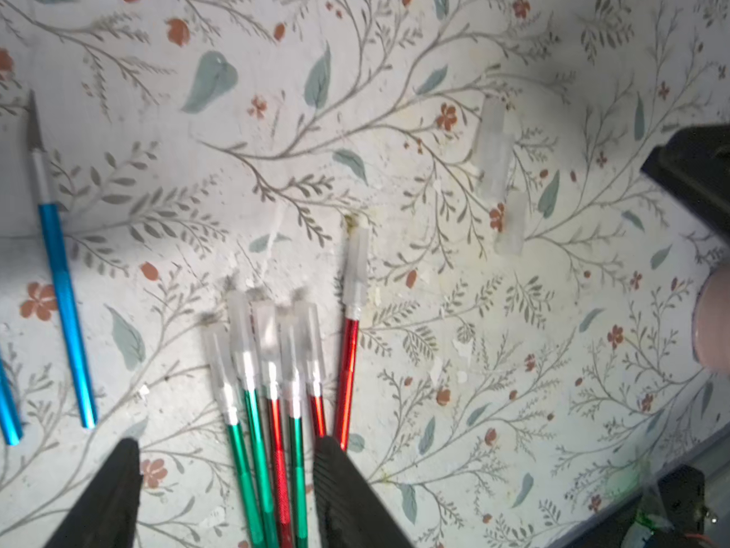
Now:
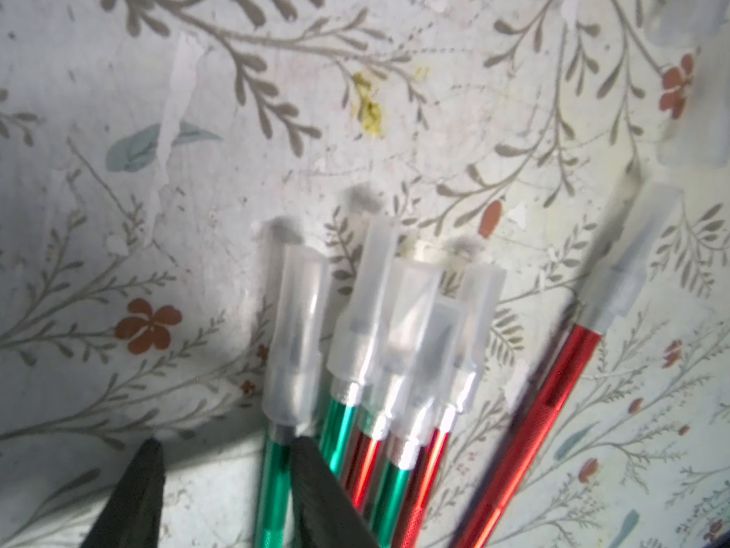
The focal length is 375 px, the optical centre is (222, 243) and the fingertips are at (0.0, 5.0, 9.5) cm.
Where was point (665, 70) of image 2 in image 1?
[490, 210]
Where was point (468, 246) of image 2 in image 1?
[402, 291]
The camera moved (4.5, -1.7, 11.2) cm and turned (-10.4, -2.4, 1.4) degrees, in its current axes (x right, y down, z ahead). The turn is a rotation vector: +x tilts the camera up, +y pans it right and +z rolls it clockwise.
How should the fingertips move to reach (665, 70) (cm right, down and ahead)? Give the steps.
Match in image 1: (490, 210)
Lens distortion: small
With the camera's turn undone = (490, 210) rotated by (10.4, 2.4, -1.4) degrees = (523, 130)
Parallax in x = 523 - 665 = -142 px
Pixels from centre = 523 - 222 = 301 px
Depth = (focal length × move right - pixels from centre × move ahead) / parallax = (375 × 4.5 - 301 × 11.2) / (-142) = (1687.5 - 3371.2) / (-142) = -1683.7 / (-142) = 11.9 cm
Right of the camera ≈ 14.1 cm
Down from the camera ≈ -5.1 cm
From the fingertips = (right, down, depth) - fingertips = (14.1, -5.1, 11.9) - (0.0, 5.0, 9.5) = (14.1, -10.1, 2.4) cm
Between the fingers? no
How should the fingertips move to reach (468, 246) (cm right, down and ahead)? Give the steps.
Match in image 1: (402, 291)
Lens distortion: small
With the camera's turn undone = (402, 291) rotated by (10.4, 2.4, -1.4) degrees = (421, 218)
Parallax in x = 421 - 468 = -47 px
Pixels from centre = 421 - 222 = 199 px
Depth = (focal length × move right - pixels from centre × move ahead) / parallax = (375 × 4.5 - 199 × 11.2) / (-47) = (1687.5 - 2228.8) / (-47) = -541.3 / (-47) = 11.5 cm
Right of the camera = (x - centre x) × depth / focal length = (468 - 222) × 11.5 / 375 = 7.5 cm
Down from the camera = (y - centre y) × depth / focal length = (246 - 243) × 11.5 / 375 = 0.1 cm
From the fingertips = (right, down, depth) - fingertips = (7.5, 0.1, 11.5) - (0.0, 5.0, 9.5) = (7.5, -4.9, 2.0) cm
Between the fingers? no
